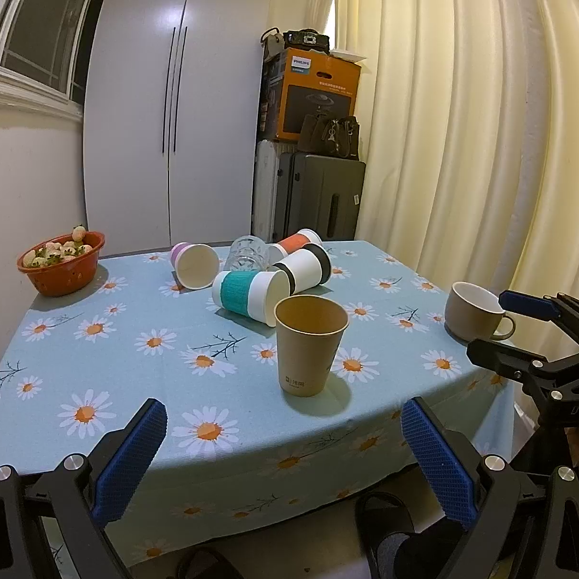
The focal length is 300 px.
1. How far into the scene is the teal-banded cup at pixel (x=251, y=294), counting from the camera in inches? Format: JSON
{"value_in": 14.5}
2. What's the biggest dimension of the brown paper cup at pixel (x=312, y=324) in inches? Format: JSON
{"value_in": 3.9}
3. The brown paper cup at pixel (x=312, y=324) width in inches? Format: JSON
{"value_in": 2.2}
